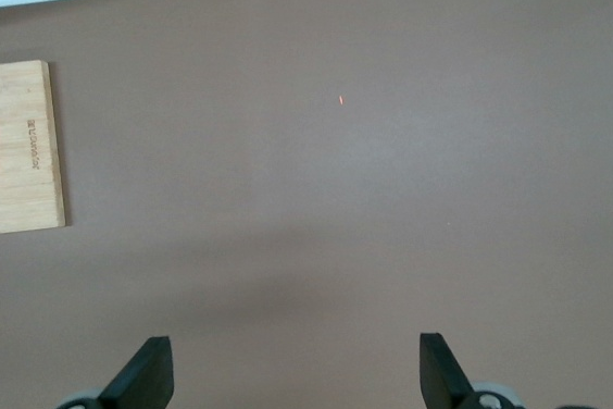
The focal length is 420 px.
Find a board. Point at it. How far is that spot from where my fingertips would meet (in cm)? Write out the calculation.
Where the fingertips would meet: at (296, 342), depth ≈ 16.4 cm
Board: at (19, 193), depth ≈ 58.5 cm
Forward = object depth − fingertip depth = 58.5 − 16.4 = 42.1 cm
Right of the fingertips ≈ -41.8 cm
Down from the fingertips ≈ -5.4 cm
Total distance = √(forward² + right² + down²) = √(42.1² + (-41.8)² + (-5.4)²) = 59.6 cm
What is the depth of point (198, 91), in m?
0.594
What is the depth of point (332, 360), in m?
0.593
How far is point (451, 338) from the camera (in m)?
0.589
